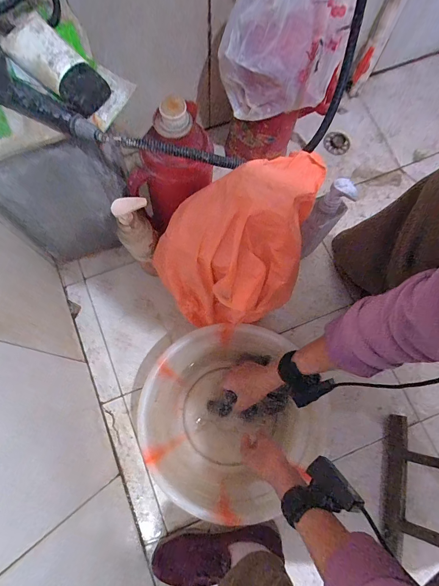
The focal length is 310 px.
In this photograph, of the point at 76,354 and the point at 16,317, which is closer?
the point at 16,317

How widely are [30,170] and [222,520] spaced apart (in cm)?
64.2

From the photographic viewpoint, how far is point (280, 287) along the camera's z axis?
481 mm

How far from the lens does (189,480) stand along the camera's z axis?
556mm

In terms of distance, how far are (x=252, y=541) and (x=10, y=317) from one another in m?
0.546

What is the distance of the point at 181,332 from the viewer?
2.267 feet

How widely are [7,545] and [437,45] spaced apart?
1537 mm

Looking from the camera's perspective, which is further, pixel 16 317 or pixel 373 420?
pixel 373 420

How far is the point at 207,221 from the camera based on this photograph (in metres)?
0.436

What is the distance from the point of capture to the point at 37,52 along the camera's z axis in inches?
17.21

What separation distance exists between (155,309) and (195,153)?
389mm

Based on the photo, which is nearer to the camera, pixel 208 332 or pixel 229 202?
pixel 229 202

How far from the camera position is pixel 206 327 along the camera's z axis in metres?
0.607

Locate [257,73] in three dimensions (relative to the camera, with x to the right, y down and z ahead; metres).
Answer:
(0.064, -0.373, 0.586)

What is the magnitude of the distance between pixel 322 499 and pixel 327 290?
48.1cm

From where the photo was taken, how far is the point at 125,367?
0.664m

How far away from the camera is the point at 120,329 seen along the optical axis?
0.693 metres

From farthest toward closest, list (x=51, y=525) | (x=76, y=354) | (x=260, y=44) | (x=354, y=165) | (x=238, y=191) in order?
1. (x=354, y=165)
2. (x=76, y=354)
3. (x=260, y=44)
4. (x=51, y=525)
5. (x=238, y=191)

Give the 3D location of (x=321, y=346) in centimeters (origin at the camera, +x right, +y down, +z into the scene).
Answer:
(14.9, 8.2, 45.6)

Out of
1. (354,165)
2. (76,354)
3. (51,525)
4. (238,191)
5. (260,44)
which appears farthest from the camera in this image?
(354,165)

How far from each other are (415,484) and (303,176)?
64.6 centimetres

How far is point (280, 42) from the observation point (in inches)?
21.62

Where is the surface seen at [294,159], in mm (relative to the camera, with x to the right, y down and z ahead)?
(98, -171, 434)
